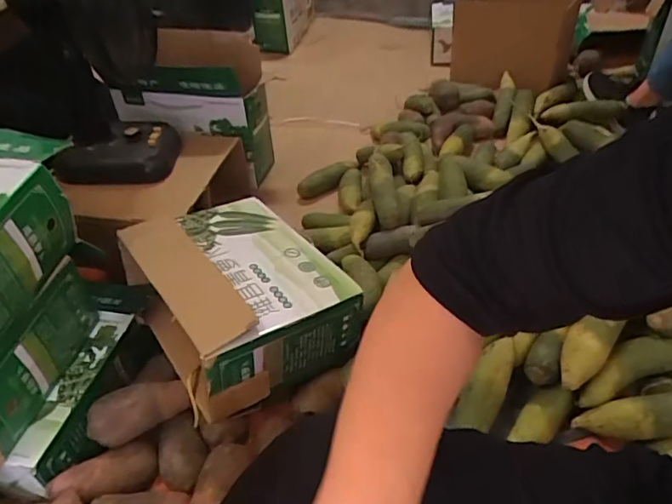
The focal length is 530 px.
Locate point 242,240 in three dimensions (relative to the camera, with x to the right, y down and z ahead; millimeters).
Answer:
(-162, -20, 917)

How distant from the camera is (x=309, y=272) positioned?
843mm

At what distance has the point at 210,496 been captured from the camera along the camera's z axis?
0.721 metres

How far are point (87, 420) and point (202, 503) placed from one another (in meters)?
0.215

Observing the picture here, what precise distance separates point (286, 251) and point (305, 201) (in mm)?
472

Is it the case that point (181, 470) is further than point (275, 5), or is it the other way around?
point (275, 5)

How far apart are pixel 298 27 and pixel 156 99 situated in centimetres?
132.8

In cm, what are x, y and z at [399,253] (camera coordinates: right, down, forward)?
(12.7, 0.3, 105.4)

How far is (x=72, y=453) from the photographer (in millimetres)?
761

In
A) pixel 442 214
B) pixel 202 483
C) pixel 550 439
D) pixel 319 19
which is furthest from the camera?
pixel 319 19

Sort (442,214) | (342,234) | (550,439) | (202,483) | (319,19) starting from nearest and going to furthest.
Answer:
(202,483) → (550,439) → (442,214) → (342,234) → (319,19)

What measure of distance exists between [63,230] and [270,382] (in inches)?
14.77

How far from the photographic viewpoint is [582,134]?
141.4 centimetres

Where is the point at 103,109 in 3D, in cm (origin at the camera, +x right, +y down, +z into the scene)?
(-54.5, -33.4, 123.1)

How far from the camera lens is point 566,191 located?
28.2 cm

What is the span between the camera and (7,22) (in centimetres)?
100.1

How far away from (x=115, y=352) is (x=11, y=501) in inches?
9.73

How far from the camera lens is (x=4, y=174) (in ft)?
2.244

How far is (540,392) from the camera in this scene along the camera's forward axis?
81.2 centimetres

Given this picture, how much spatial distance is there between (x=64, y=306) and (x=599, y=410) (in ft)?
2.655

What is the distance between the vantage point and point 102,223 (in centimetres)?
105.0

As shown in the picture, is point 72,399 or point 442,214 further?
point 442,214
